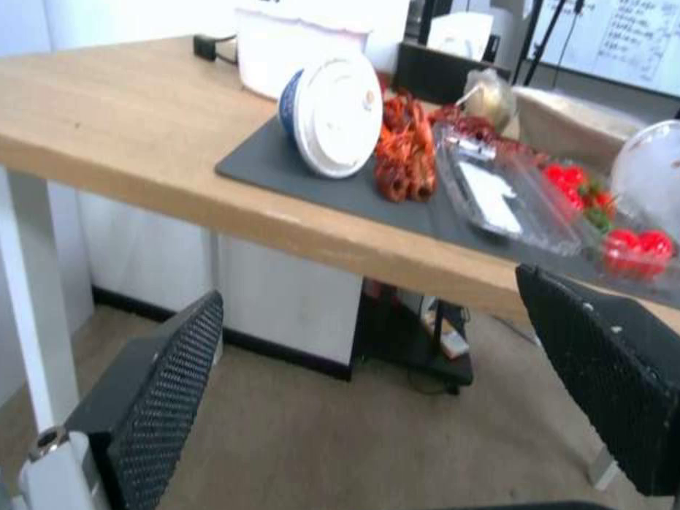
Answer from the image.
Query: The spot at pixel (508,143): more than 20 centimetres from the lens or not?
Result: Yes
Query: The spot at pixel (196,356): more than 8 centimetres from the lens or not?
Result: Yes
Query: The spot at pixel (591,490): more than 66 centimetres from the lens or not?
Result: Yes
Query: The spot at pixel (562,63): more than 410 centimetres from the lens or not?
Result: No
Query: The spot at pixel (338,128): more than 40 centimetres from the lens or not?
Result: No
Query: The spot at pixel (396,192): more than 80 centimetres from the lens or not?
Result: No
